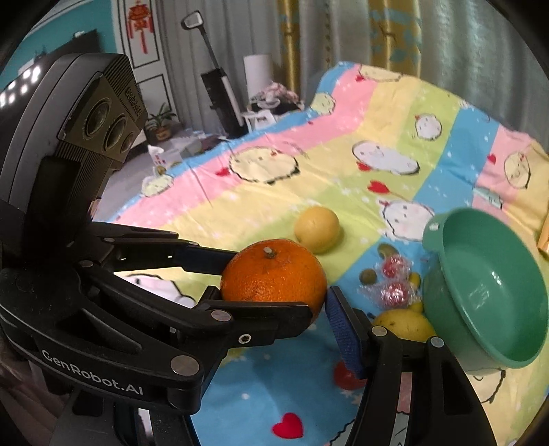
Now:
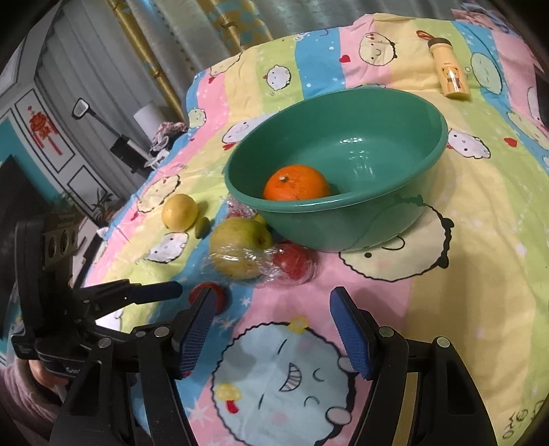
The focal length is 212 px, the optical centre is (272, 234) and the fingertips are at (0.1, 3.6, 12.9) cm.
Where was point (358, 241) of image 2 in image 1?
[476, 370]
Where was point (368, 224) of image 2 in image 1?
[485, 367]
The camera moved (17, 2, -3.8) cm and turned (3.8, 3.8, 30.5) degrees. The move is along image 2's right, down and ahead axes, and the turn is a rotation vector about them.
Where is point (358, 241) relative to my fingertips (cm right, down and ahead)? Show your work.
In image 1: (476, 370)
Lens distortion: too large to triangulate
Depth ≈ 13.9 cm
Right of the camera ≈ 6.0 cm
Down from the camera ≈ 0.5 cm
From the fingertips = (right, down, depth) - fingertips = (6.0, 0.5, 13.9) - (0.1, 3.6, 12.9) = (5.9, -3.1, 1.0) cm
Between the fingers? no
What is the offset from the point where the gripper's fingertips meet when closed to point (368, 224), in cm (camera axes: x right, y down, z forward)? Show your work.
In image 1: (485, 367)
Lens distortion: too large to triangulate
Depth ≈ 12.1 cm
Right of the camera ≈ 5.9 cm
Down from the camera ≈ -0.6 cm
From the fingertips = (right, down, depth) - fingertips = (5.9, -0.6, 12.1) - (0.1, 3.6, 12.9) = (5.8, -4.2, -0.8) cm
Between the fingers? no
